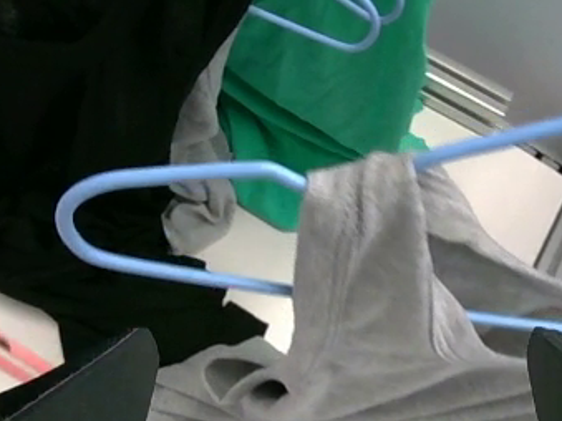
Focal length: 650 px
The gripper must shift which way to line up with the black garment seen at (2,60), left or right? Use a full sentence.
The black garment seen at (2,60) is positioned to the gripper's left.

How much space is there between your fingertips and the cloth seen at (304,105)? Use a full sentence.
The cloth seen at (304,105) is located 38.7cm from the end effector's fingertips.

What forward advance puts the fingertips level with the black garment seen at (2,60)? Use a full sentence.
Measured along the approach axis, the fingertips are short of the black garment seen at (2,60) by 25.0cm.

